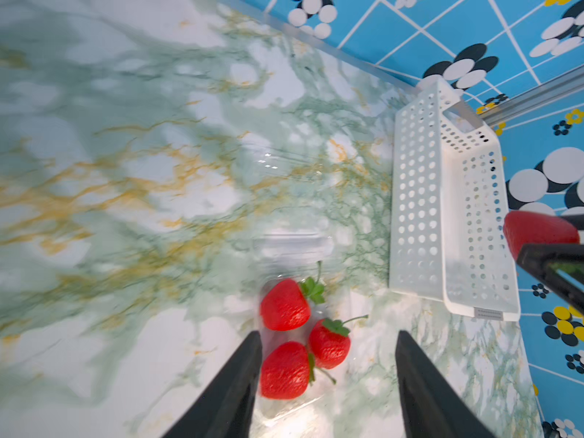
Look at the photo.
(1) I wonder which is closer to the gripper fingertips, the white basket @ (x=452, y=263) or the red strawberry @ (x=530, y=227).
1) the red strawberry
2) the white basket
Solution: 1
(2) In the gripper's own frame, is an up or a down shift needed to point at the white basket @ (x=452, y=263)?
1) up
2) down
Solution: 2
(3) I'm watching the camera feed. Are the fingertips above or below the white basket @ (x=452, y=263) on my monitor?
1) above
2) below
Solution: 2
